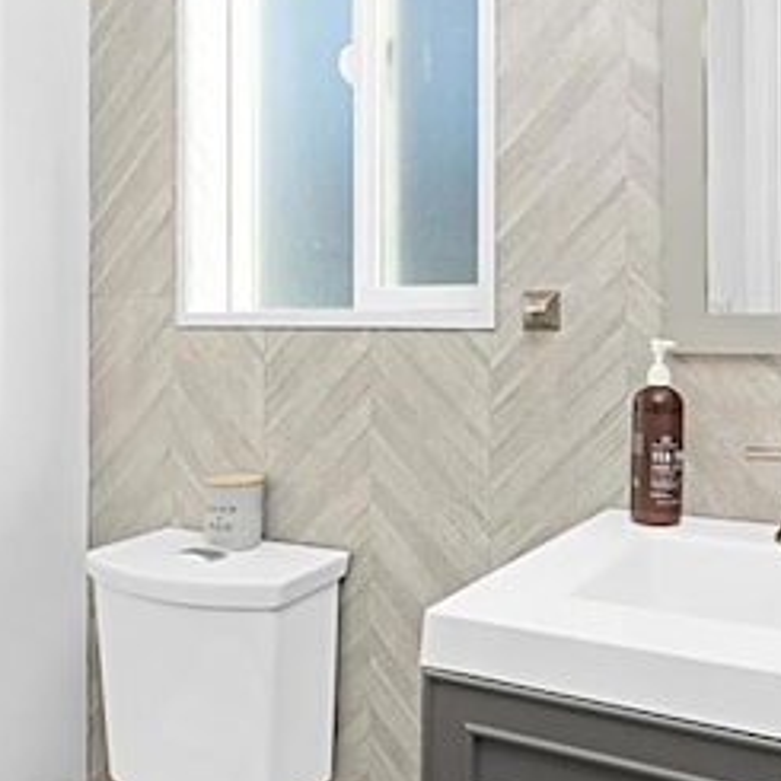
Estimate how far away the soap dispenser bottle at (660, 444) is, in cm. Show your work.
Edge pixels: (659, 338), (656, 526)
Physical size ≈ 24.4 cm
Apparent size = √((659 − 656)² + (526 − 338)²) = 188 px
Focal length ≈ 1050 px
Distance = focal length × physical size / apparent size = 1050 × 24.4 / 188 = 136.3 cm
